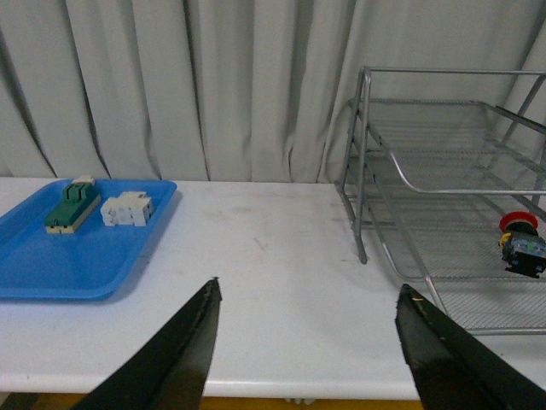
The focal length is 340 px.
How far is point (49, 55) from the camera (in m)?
0.598
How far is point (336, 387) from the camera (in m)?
0.349
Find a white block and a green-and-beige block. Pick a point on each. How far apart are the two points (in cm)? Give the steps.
White block: pixel (126, 209), depth ~ 58.1 cm
Green-and-beige block: pixel (71, 207), depth ~ 59.6 cm
Difference in the image plane ~ 10.6 cm
Depth difference = 59.6 - 58.1 = 1.5 cm
Total distance = sqrt(difference in the image plane**2 + depth difference**2) = sqrt(10.6**2 + 1.5**2) = 10.7 cm
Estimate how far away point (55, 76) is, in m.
0.618
